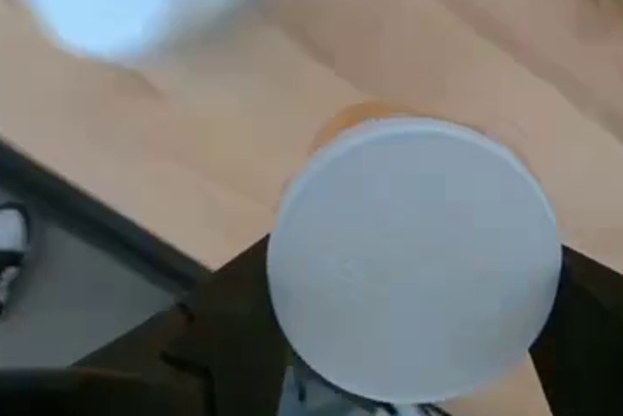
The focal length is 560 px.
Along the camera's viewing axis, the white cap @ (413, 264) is 8.2 centimetres out.
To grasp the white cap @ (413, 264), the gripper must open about 4.5 centimetres.
